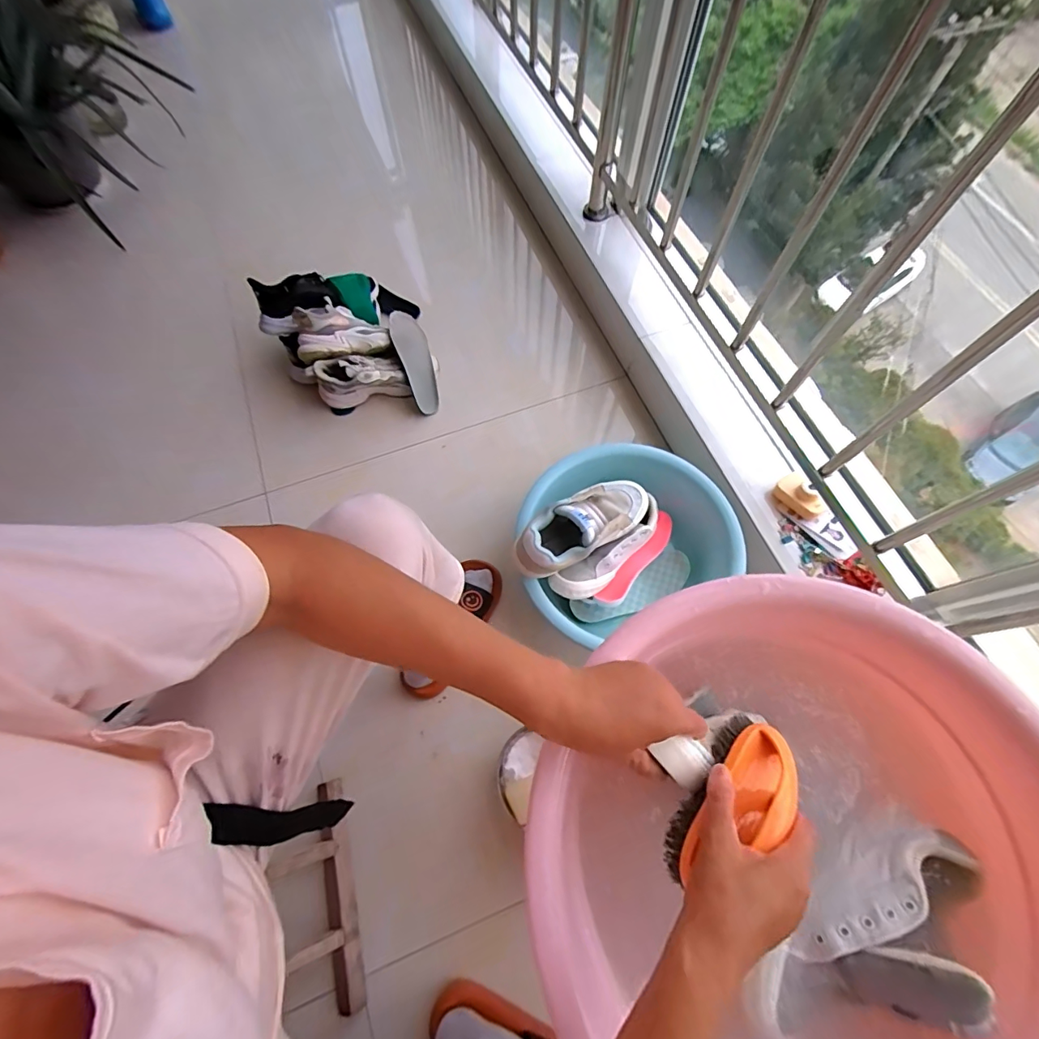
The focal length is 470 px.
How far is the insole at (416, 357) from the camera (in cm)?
99.3
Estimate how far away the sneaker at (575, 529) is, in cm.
75.4
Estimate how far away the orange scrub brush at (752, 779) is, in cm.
36.3
